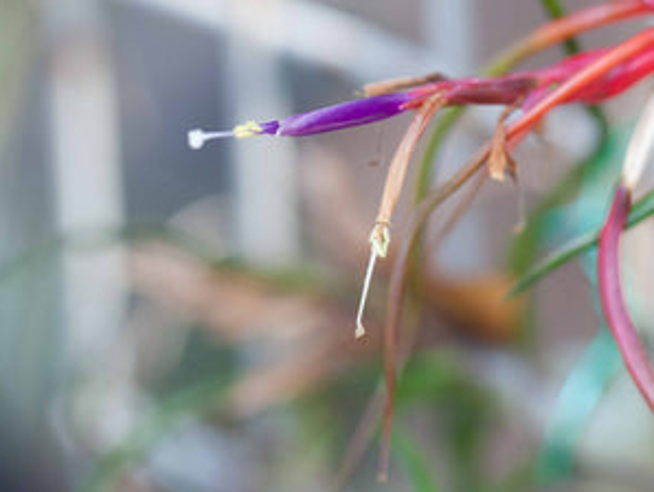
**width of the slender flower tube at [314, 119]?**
0.3 cm

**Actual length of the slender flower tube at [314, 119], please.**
3.6 cm

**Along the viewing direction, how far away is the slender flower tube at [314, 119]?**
28.5 cm

